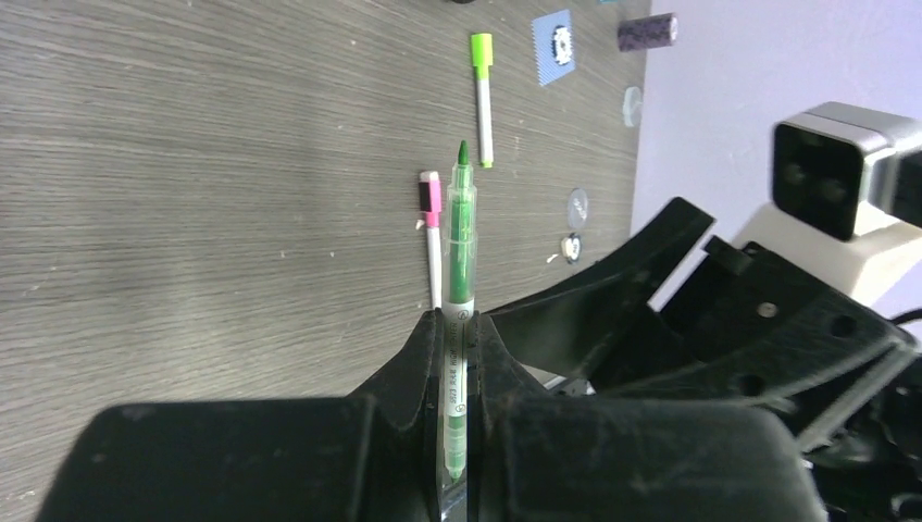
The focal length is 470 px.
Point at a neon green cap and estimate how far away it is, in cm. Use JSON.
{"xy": [482, 40], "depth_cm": 37.4}
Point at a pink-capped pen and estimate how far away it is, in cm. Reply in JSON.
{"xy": [431, 189], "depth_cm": 34.4}
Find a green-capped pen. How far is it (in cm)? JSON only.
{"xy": [462, 190], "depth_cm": 13.5}
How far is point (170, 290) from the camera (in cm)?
22.0
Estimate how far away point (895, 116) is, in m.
0.16
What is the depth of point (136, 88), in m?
0.20
